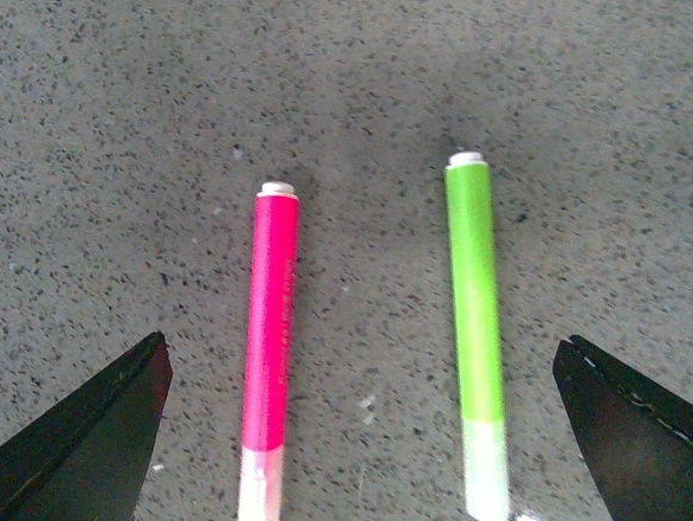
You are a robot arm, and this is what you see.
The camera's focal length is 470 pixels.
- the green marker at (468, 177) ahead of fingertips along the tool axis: 81 millimeters
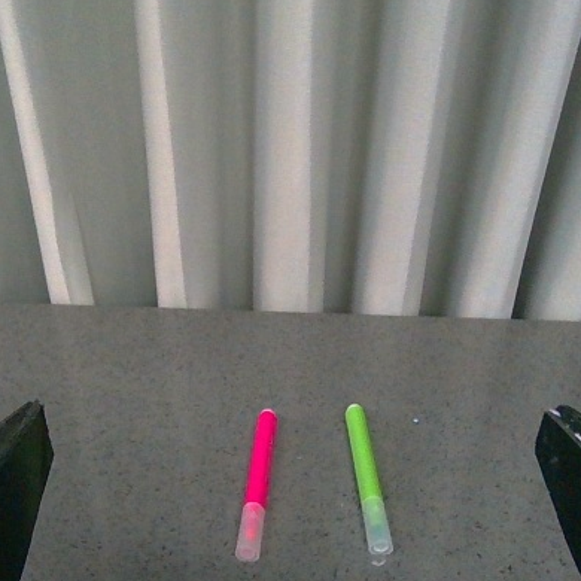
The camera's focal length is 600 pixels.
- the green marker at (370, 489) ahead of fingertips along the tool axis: 212 millimeters
